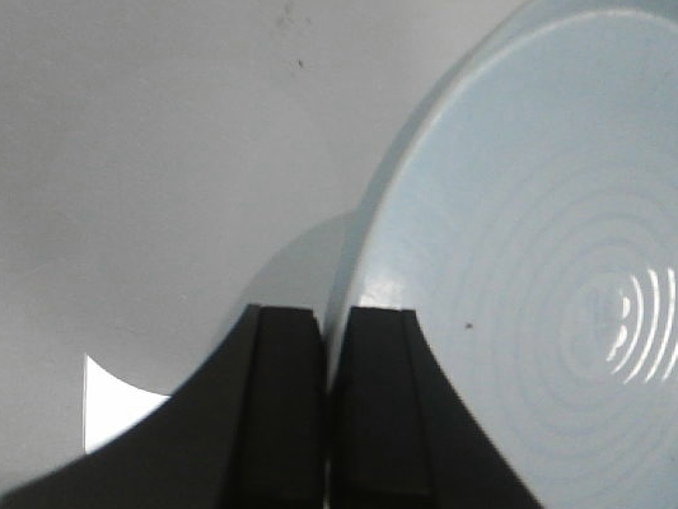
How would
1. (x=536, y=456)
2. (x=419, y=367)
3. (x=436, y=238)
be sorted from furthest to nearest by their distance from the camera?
1. (x=536, y=456)
2. (x=436, y=238)
3. (x=419, y=367)

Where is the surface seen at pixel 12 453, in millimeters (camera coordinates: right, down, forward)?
(-92, 56, 179)

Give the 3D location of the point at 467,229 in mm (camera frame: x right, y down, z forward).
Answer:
(29, -6, 141)

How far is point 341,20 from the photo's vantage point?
0.742ft

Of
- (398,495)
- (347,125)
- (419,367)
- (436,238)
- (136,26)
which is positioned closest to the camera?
(398,495)

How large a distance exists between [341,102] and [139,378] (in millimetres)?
119

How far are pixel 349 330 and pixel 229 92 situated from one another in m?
0.122

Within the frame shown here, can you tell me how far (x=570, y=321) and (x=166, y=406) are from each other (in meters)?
0.112

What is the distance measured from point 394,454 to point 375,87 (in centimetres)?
18.5

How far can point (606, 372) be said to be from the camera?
0.556 feet

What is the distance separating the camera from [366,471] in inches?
2.97

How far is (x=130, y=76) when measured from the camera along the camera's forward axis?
18.3cm

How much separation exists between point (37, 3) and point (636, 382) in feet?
0.634

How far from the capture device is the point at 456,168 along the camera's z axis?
136mm

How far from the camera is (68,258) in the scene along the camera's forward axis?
0.591 feet

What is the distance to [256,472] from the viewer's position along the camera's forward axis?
7.6 cm

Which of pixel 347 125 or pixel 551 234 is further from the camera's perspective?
pixel 347 125

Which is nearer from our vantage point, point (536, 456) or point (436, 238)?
point (436, 238)

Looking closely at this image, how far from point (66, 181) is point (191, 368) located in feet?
0.238

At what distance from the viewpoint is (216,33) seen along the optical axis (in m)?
0.198

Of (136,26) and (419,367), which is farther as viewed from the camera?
(136,26)

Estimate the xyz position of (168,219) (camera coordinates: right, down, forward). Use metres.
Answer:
(-0.054, -0.011, 0.197)

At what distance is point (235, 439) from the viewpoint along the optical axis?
0.077m
